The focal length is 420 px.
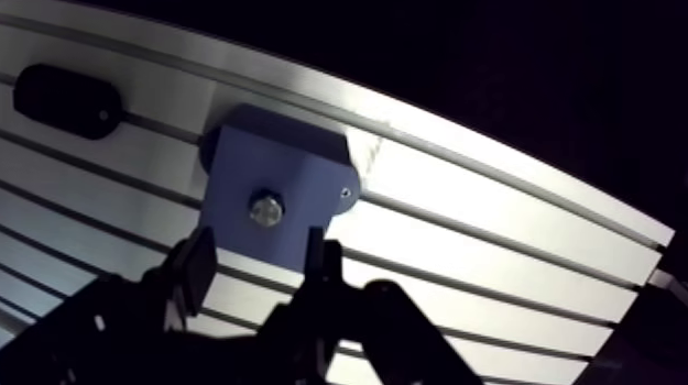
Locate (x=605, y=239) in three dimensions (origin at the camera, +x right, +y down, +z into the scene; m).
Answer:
(0.243, 0.042, 0.335)

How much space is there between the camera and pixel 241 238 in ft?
0.800

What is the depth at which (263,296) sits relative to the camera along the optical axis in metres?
0.343

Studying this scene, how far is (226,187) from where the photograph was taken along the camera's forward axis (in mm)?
232

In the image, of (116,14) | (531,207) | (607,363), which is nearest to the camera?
(116,14)

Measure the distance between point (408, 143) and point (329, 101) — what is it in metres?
0.065

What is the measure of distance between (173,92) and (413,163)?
181 mm

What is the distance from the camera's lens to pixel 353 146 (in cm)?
29.7

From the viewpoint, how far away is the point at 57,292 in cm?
34.6

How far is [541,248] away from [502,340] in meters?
0.109

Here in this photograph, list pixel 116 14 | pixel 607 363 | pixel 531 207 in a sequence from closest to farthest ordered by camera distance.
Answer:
pixel 116 14
pixel 531 207
pixel 607 363

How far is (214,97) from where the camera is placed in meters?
0.281

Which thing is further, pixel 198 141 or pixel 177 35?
pixel 198 141

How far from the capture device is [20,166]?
0.955 feet

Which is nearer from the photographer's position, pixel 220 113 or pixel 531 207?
pixel 220 113

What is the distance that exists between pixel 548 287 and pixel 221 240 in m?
0.290

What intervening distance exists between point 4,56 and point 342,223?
1.053 ft

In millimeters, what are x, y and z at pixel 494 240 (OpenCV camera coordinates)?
(126, 39, 335)

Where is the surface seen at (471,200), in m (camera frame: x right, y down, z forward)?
(0.098, 0.006, 0.316)

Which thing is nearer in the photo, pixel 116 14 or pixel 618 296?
pixel 116 14

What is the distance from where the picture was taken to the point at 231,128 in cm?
22.0

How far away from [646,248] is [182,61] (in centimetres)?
45.1

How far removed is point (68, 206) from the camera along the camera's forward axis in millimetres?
306
